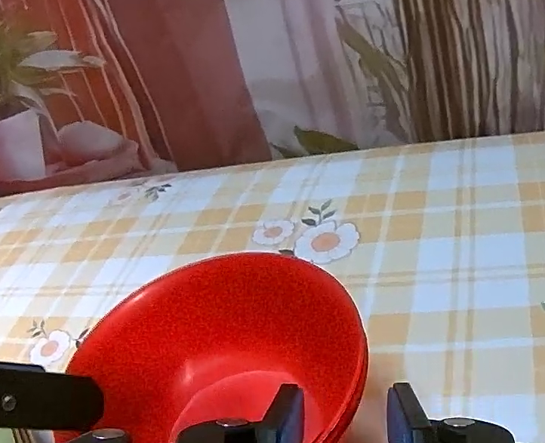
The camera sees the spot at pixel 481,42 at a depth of 41 cm.
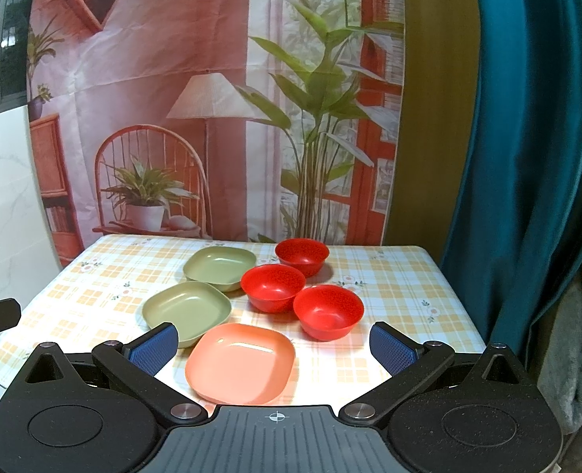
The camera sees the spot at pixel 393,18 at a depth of 57 cm.
